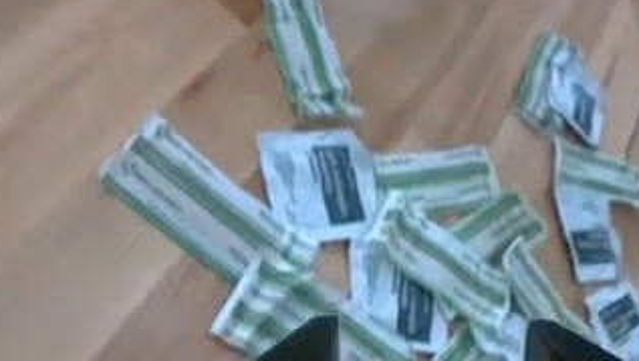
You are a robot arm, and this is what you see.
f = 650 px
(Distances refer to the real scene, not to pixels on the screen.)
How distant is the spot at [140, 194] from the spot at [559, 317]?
~22 centimeters
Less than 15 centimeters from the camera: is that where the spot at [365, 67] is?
no
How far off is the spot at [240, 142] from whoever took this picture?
Looks like 28 centimeters.
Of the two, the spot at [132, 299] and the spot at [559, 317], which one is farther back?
Probably the spot at [559, 317].
